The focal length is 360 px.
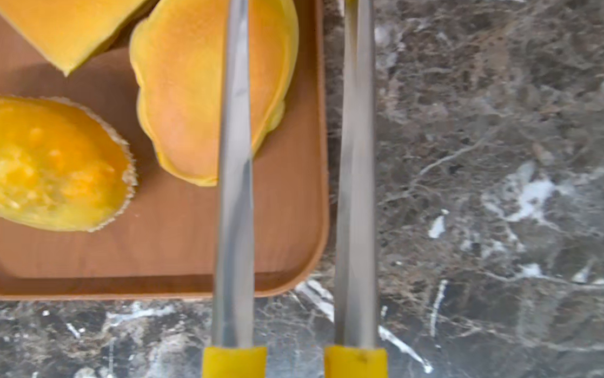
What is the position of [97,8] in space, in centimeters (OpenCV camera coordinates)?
(-8.6, -7.0, 15.7)

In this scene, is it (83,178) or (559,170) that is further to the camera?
(559,170)

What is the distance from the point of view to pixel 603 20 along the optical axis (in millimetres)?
189

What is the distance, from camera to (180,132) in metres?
0.161

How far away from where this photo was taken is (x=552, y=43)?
0.627ft

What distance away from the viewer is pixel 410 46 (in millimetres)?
201

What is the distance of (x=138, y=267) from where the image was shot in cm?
20.6

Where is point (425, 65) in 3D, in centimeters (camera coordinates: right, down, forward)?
(6.5, -6.0, 19.9)

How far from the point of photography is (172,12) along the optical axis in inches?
6.39

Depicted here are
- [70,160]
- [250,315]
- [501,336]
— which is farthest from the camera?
[501,336]

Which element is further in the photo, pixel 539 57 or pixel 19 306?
pixel 19 306

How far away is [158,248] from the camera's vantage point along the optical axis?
0.205 meters

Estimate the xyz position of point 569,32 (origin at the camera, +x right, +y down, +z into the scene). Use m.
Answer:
(0.134, -0.072, 0.191)

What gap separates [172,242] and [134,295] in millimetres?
33

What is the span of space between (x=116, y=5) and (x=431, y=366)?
216 millimetres

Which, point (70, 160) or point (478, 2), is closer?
point (70, 160)

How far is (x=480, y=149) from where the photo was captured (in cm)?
19.0

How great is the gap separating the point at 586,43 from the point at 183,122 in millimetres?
200

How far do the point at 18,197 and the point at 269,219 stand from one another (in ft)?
0.388

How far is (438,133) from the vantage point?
0.637 feet

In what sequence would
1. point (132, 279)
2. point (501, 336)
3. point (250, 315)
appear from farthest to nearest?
point (132, 279)
point (501, 336)
point (250, 315)

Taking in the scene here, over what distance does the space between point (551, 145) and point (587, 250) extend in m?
0.051

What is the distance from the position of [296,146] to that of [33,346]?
0.197 metres
